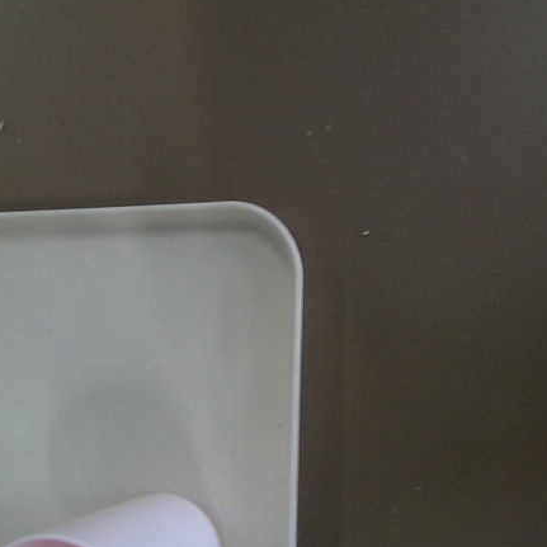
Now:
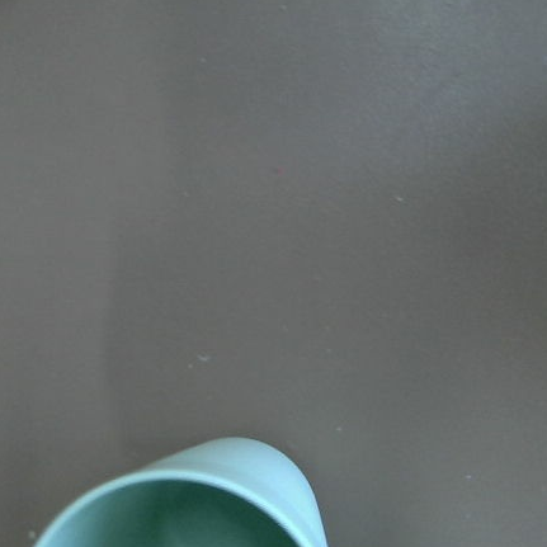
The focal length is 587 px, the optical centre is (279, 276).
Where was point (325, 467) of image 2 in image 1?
out of view
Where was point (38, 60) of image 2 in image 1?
out of view
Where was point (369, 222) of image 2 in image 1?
out of view
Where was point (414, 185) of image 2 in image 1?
out of view
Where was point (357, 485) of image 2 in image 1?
out of view
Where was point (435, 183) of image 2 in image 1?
out of view
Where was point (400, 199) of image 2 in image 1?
out of view
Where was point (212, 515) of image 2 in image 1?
out of view
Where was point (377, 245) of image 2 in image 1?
out of view
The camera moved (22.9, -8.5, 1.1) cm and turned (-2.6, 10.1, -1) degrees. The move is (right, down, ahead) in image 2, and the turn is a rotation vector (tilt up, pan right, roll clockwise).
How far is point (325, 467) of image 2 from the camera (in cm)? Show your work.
Match in image 1: out of view, so can't triangulate
Estimated depth: about 21.8 cm
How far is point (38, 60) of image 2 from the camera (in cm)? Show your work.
Match in image 1: out of view, so can't triangulate
Estimated depth: about 23.2 cm
